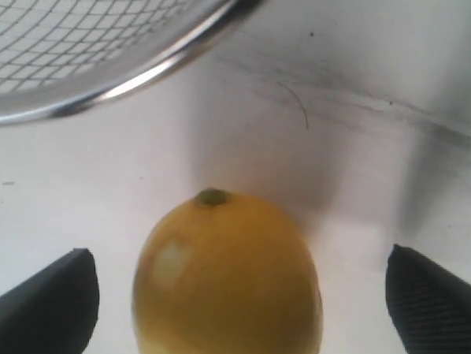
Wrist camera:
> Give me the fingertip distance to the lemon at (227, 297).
2.3 centimetres.
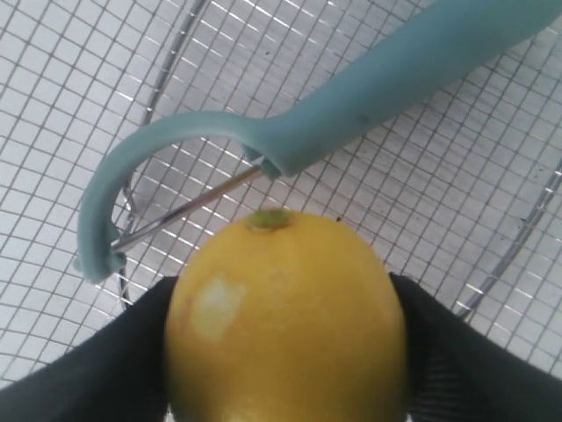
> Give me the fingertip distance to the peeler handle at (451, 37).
9.4 centimetres.
